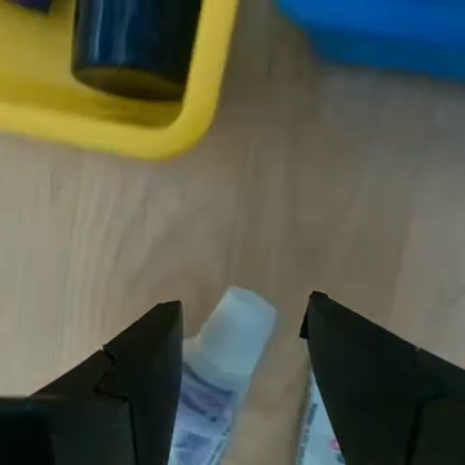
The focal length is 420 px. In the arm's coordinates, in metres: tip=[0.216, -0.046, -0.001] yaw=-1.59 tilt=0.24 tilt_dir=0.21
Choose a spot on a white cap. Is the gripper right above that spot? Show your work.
White cap: at (235, 331)
Spot straight below the gripper: (241, 305)
Gap right in the image ≈ -0.001 m
Gap up in the image ≈ -0.006 m
Image right, in the arm's axes = (cos(yaw), sin(yaw)) = (cos(-1.59), sin(-1.59)) = (-0.019, -1.000)
Image up, in the arm's axes = (-sin(yaw), cos(yaw)) = (1.000, -0.019)
Move = gap right × image right + gap up × image up = -0.001 × (-0.019, -1.000) + (-0.006) × (1.000, -0.019) = (-0.006, 0.001) m
New position = tip + move = (0.216, -0.046) + (-0.006, 0.001) = (0.210, -0.045) m
Distance to move = √((-0.006)² + 0.001²) = 0.006 m
Lined up (within 0.02 m)? 0.006 < 0.02, so yes
